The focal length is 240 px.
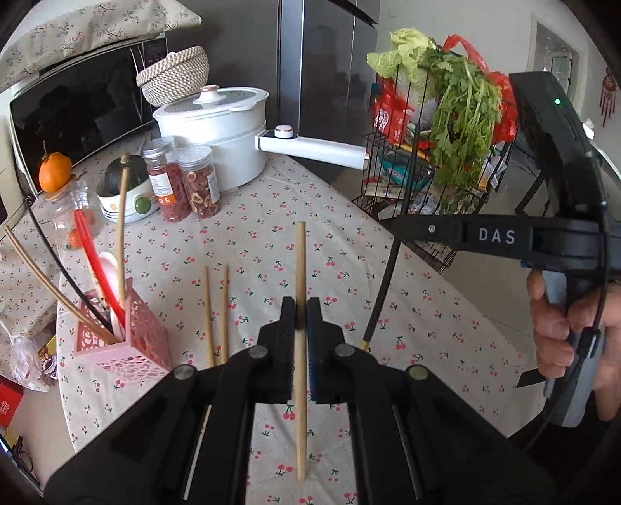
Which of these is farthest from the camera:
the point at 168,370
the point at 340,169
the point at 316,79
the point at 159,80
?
the point at 340,169

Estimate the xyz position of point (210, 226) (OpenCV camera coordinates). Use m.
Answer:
(-0.153, -0.031, 0.390)

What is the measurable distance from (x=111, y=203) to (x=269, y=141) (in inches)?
12.46

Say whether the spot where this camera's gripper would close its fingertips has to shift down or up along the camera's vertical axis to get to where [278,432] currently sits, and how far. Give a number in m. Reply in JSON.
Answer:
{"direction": "down", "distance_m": 0.153}

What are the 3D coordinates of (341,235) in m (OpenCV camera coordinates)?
(0.067, -0.015, 0.385)

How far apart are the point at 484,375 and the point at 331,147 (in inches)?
16.94

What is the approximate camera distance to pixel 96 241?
344 mm

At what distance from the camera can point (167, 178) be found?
33.4 centimetres

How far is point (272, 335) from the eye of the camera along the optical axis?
3.51 inches

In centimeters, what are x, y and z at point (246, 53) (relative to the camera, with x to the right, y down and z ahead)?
(-15.2, -54.4, 50.7)

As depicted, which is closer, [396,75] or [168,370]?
[168,370]

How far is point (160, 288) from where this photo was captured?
297 mm

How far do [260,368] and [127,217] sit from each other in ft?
1.42

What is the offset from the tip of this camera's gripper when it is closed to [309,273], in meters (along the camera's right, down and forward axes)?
(0.014, 0.005, 0.201)

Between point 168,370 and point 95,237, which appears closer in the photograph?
point 168,370

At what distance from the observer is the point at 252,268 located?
13.20 inches

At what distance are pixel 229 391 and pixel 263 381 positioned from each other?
0.01m

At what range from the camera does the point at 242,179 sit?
0.45 metres

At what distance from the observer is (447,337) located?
0.25 metres

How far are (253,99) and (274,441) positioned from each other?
489mm

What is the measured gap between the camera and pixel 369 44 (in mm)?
816

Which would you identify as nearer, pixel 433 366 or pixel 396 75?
pixel 433 366

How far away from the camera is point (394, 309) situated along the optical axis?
287mm

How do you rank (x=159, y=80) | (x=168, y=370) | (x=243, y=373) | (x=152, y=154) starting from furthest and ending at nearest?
1. (x=159, y=80)
2. (x=152, y=154)
3. (x=168, y=370)
4. (x=243, y=373)

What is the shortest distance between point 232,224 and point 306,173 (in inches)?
8.54

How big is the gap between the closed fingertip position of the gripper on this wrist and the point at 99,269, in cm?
18.1

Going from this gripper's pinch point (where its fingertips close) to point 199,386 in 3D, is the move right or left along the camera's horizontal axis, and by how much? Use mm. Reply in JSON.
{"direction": "left", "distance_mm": 32}
